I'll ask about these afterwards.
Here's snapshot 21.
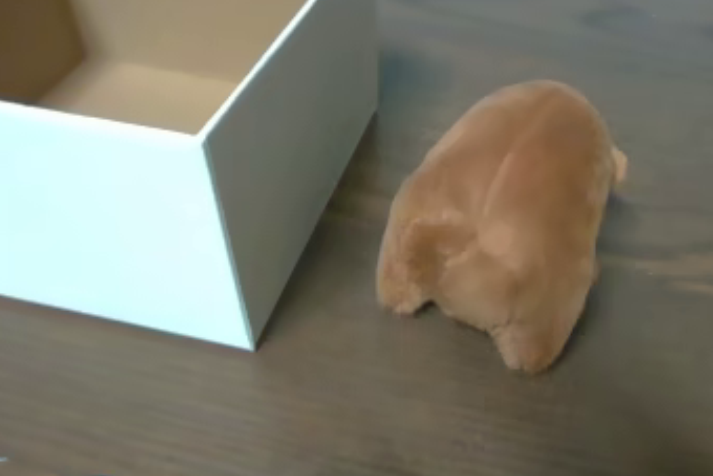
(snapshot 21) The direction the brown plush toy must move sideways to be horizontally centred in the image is left.
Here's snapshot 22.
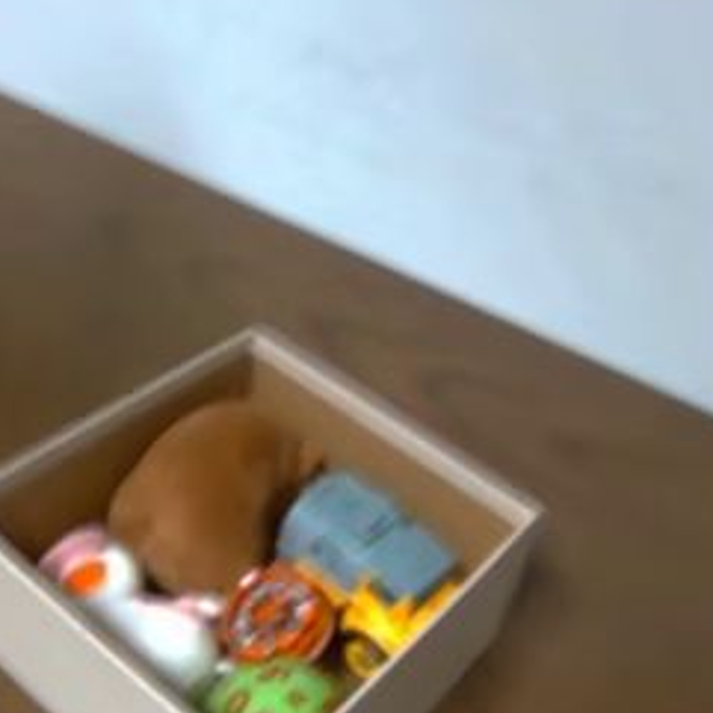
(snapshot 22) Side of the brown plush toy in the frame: left.
